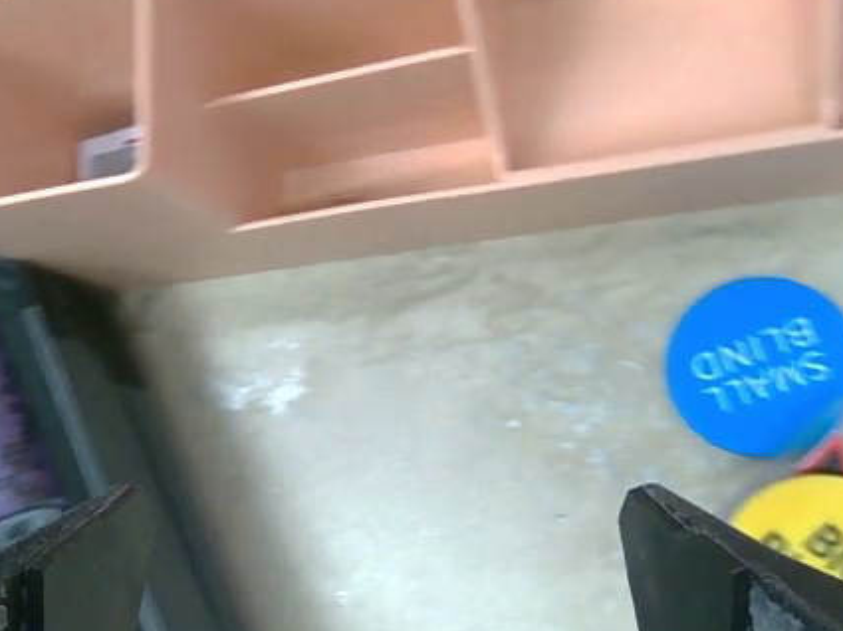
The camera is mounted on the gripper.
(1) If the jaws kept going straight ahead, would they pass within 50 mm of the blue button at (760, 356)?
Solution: No.
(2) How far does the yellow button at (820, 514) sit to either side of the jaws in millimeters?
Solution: Right: 109 mm.
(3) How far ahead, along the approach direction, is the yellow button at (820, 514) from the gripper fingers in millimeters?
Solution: About 34 mm.
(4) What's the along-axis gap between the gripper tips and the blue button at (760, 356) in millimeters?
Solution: About 79 mm.
